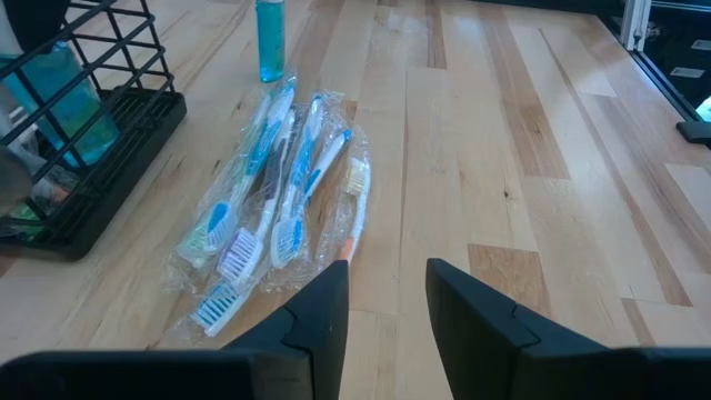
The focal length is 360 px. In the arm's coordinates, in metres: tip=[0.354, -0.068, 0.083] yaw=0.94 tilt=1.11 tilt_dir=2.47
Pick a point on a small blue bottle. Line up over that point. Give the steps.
Small blue bottle: at (272, 71)
Spot straight below the gripper: (365, 372)
Offset right in the picture ≈ -0.085 m
Offset up in the picture ≈ 0.260 m
Picture right, in the arm's axes = (cos(yaw), sin(yaw)) = (cos(0.94), sin(0.94)) = (0.590, 0.808)
Picture up, in the arm's axes = (-sin(yaw), cos(yaw)) = (-0.808, 0.590)
Move = offset right * picture right + offset up * picture up = -0.085 * (0.590, 0.808) + 0.260 * (-0.808, 0.590) = (-0.260, 0.085) m
Goal = tip + move = (0.354, -0.068) + (-0.260, 0.085) = (0.094, 0.017) m
Length of the move = sqrt((-0.260)^2 + 0.085^2) = 0.274 m
Already lined up (within 0.02 m)? 0.274 >= 0.02, so no
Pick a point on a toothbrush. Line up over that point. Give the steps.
Toothbrush: at (240, 259)
Spot straight below the gripper: (365, 372)
Offset right in the picture ≈ -0.065 m
Offset up in the picture ≈ 0.043 m
Picture right, in the arm's axes = (cos(yaw), sin(yaw)) = (cos(0.94), sin(0.94)) = (0.590, 0.808)
Picture up, in the arm's axes = (-sin(yaw), cos(yaw)) = (-0.808, 0.590)
Move = offset right * picture right + offset up * picture up = -0.065 * (0.590, 0.808) + 0.043 * (-0.808, 0.590) = (-0.073, -0.027) m
Goal = tip + move = (0.354, -0.068) + (-0.073, -0.027) = (0.281, -0.095) m
Length of the move = sqrt((-0.073)^2 + (-0.027)^2) = 0.078 m
Already lined up (within 0.02 m)? 0.078 >= 0.02, so no
